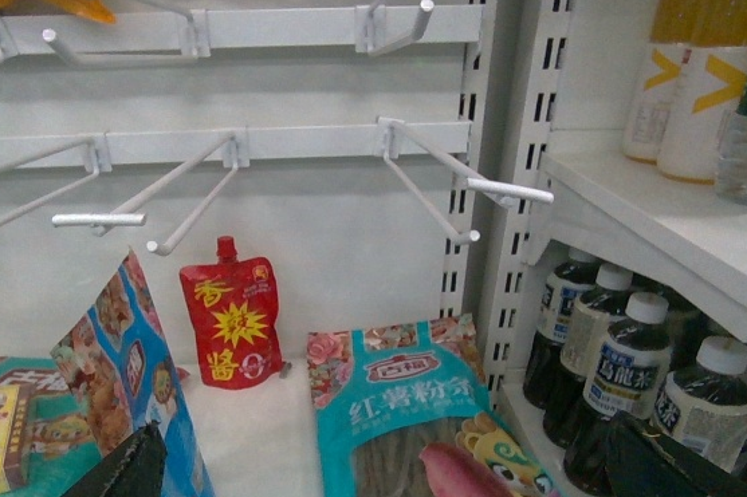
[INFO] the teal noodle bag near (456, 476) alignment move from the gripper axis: right by 9.2 cm / down by 25.1 cm
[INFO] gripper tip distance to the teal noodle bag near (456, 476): 35.3 cm
